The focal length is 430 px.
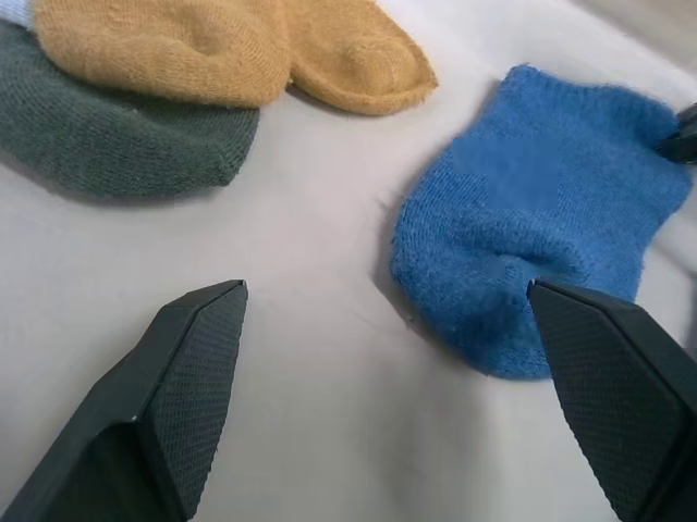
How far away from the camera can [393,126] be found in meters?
0.156

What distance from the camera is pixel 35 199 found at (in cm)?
10.1

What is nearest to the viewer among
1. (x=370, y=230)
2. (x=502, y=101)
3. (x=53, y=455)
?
(x=53, y=455)

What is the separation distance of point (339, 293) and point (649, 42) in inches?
12.55

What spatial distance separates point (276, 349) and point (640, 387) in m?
0.070

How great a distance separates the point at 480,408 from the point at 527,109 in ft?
0.430

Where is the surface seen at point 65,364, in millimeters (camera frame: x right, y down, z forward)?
(-56, 20, 84)

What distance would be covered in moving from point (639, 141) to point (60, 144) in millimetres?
216

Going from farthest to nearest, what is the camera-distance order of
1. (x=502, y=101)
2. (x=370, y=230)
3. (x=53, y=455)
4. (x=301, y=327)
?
(x=502, y=101)
(x=370, y=230)
(x=301, y=327)
(x=53, y=455)

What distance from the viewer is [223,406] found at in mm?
82

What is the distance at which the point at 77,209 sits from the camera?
10.2 centimetres

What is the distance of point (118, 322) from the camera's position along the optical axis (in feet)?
0.302

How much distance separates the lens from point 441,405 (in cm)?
10.1

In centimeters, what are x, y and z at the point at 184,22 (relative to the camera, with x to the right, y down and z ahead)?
(-4.9, -7.2, 12.6)

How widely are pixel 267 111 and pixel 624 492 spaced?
134mm

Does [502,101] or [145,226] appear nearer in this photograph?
[145,226]

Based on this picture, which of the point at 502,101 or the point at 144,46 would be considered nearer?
the point at 144,46

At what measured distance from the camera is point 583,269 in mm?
129

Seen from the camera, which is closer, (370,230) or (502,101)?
(370,230)

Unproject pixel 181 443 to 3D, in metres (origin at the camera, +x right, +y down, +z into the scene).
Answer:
(-0.025, 0.027, 0.064)

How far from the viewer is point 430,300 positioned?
0.112 meters

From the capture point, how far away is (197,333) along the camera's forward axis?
0.072 meters
